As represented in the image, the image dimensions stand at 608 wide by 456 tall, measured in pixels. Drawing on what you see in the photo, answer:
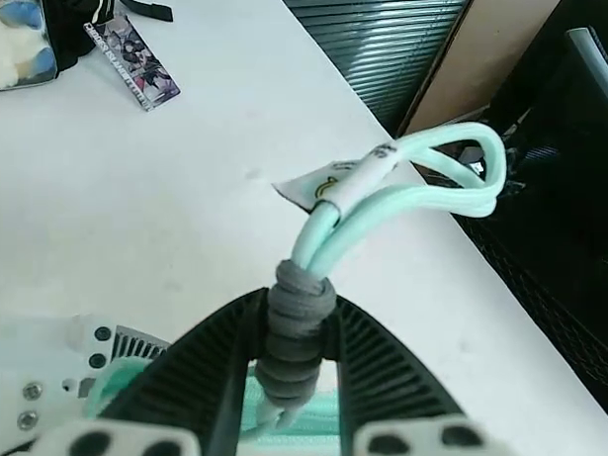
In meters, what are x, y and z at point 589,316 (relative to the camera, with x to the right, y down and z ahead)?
(0.382, 0.118, 0.592)

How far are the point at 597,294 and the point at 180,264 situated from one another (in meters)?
0.521

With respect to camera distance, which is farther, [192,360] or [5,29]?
[5,29]

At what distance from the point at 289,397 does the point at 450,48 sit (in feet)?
3.473

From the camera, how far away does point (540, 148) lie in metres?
0.572

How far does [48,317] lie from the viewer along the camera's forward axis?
346mm

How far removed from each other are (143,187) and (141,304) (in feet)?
0.383

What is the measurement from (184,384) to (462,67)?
1201 mm

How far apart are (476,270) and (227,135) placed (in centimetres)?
31.4

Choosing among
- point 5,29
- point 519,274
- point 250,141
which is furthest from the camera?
point 519,274

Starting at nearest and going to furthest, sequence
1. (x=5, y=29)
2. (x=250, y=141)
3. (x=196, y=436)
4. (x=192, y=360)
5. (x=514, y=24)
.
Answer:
(x=196, y=436) < (x=192, y=360) < (x=5, y=29) < (x=250, y=141) < (x=514, y=24)

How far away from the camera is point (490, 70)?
4.077 ft

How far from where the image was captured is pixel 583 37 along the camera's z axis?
0.455 metres

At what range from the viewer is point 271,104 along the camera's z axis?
1.744 ft

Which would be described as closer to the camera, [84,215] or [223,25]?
[84,215]

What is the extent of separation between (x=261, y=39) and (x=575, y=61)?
367 mm

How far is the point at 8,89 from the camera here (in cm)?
43.0

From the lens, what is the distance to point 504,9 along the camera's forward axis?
1.033m

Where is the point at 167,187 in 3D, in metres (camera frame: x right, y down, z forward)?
(-0.132, -0.039, 0.434)

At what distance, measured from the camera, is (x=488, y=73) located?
1.245 meters

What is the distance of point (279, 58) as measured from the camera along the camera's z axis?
0.577m

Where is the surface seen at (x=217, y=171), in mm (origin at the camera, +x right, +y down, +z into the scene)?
(-89, -58, 461)

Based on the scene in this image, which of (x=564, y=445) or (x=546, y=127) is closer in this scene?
(x=564, y=445)
